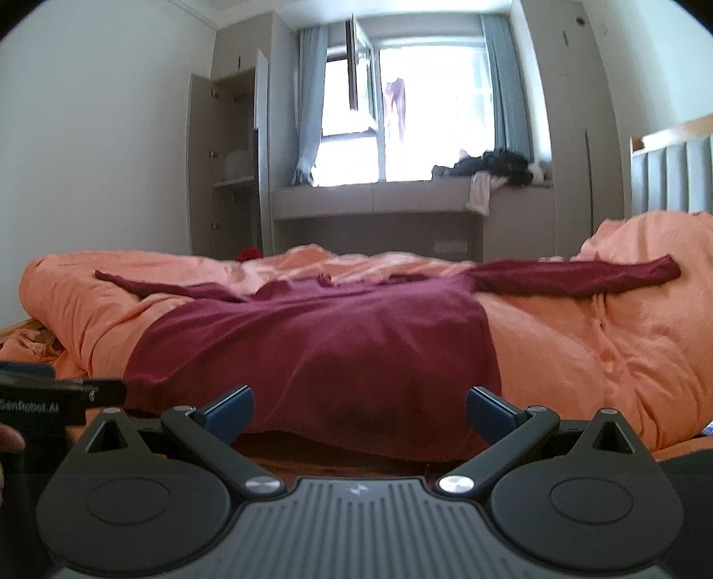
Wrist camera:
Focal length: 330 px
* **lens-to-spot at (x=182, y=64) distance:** 5.1 ft
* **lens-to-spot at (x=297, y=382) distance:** 0.8 ft
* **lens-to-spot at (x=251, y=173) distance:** 7.2 ft
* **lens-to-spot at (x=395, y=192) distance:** 6.2 ft
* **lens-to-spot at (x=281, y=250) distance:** 7.2 ft
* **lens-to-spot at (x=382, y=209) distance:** 6.4 ft
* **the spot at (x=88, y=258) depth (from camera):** 2.3 ft
